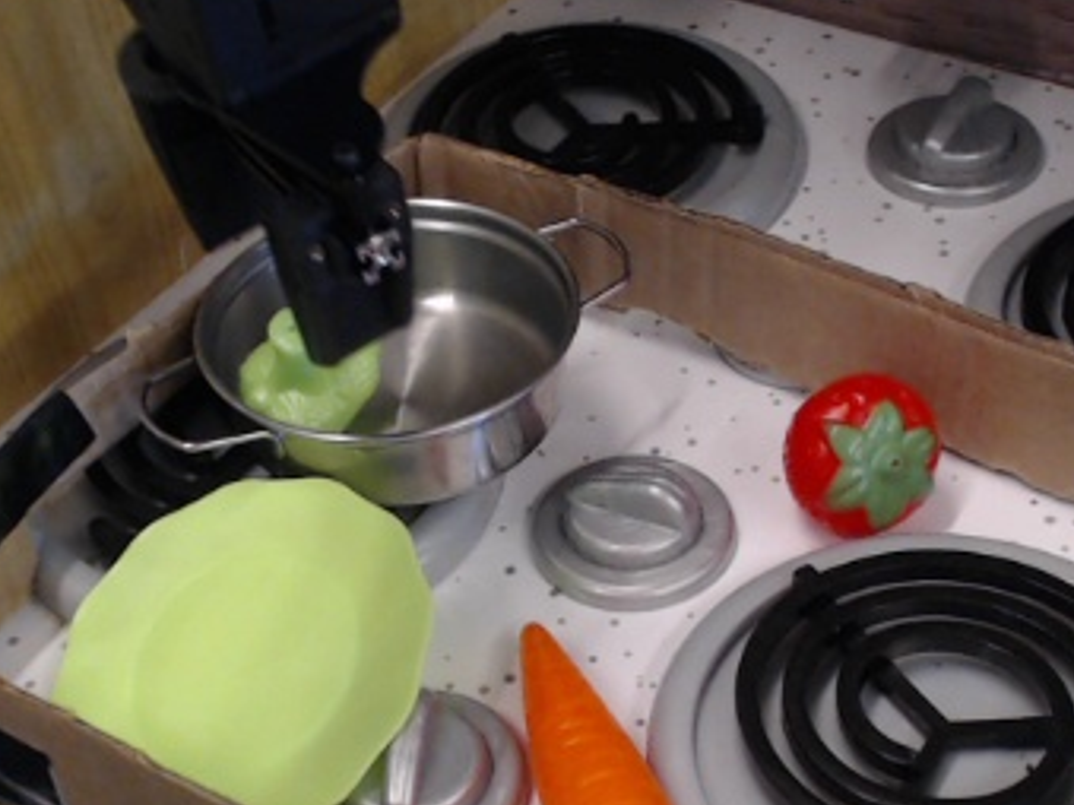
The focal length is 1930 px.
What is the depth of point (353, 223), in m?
0.404
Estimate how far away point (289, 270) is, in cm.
42.0
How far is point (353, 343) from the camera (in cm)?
44.6
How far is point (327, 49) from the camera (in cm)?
41.3
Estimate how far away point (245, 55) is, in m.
0.400
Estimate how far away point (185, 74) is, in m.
0.414
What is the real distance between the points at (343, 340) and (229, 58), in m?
0.069
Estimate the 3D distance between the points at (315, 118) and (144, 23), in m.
0.057
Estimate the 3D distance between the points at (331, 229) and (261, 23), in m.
0.044
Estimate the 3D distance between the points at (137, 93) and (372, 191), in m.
0.079
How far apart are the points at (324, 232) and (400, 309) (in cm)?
4.3
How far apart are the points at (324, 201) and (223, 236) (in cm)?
8.3
